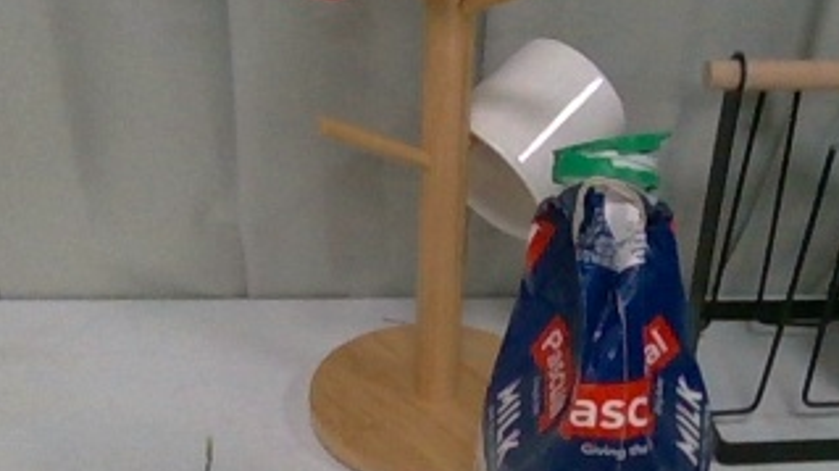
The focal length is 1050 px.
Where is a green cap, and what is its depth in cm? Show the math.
Position in the image: (619, 156)
Edges: (556, 161), (656, 161)
Span in the image = 656 − 556 = 100 px
Real span ≈ 2.7 cm
Distance = focal length × real span ÷ span in the image = 1050 × 2.7 ÷ 100 = 28.4 cm
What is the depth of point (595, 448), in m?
0.274
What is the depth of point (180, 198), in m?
0.571
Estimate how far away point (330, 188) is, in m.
0.564
